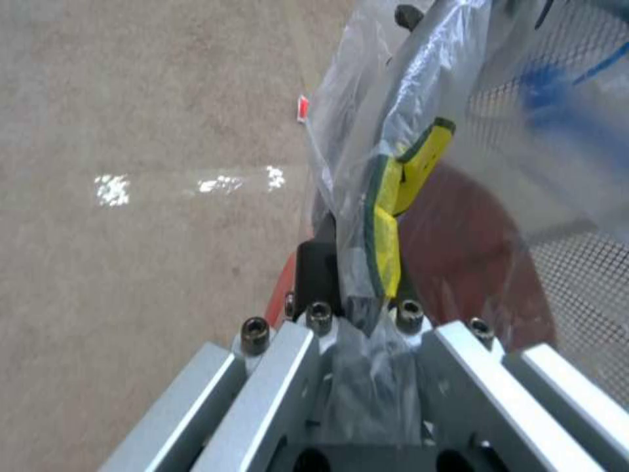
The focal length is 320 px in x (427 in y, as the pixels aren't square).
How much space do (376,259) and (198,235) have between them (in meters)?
0.465

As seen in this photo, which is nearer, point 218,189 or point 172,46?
point 218,189

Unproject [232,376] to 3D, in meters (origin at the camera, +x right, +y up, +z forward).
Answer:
(-0.021, -0.027, 0.082)

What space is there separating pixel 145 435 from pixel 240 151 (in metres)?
0.566

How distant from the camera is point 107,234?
0.471 metres

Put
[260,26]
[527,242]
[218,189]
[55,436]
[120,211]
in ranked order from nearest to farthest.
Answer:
1. [527,242]
2. [55,436]
3. [120,211]
4. [218,189]
5. [260,26]

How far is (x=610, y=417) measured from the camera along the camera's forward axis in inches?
2.51

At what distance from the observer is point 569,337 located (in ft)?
0.636

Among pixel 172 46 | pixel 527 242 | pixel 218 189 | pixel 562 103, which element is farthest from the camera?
pixel 172 46

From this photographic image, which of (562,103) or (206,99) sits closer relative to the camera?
(562,103)

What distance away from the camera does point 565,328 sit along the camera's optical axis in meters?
0.195

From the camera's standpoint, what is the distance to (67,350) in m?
0.405

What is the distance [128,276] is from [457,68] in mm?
485

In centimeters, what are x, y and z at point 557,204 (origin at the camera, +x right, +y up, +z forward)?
(14.1, 1.4, 18.6)

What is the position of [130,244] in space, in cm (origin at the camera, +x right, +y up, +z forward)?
(-27.5, -1.0, 47.7)

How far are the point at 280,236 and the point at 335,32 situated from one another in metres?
0.490

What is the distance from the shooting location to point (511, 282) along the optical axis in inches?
8.22

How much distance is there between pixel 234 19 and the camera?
0.725m

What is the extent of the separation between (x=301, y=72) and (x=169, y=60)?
0.905 feet

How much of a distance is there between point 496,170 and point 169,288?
0.435 meters

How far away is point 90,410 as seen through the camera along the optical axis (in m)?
0.390

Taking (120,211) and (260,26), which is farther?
(260,26)

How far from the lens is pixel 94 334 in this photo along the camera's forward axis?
0.420 metres
